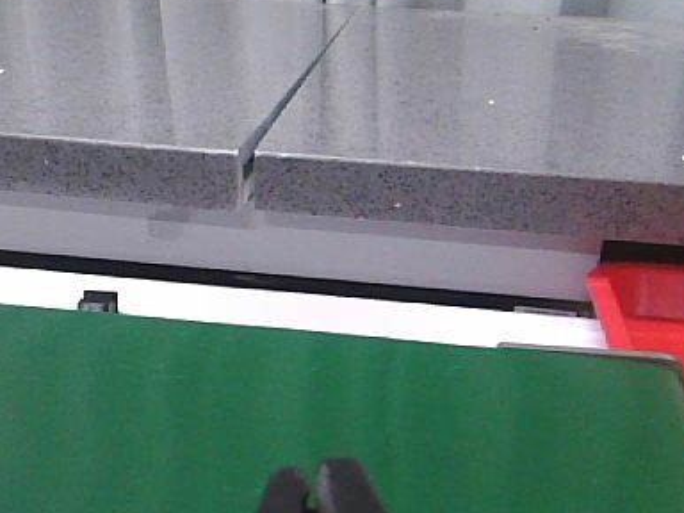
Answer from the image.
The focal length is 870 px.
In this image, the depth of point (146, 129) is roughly 22.3 in.
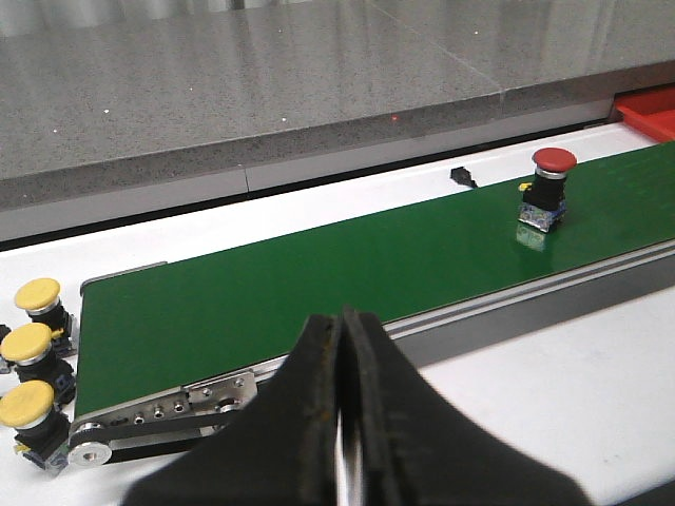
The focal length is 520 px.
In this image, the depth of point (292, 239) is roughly 20.6 in.
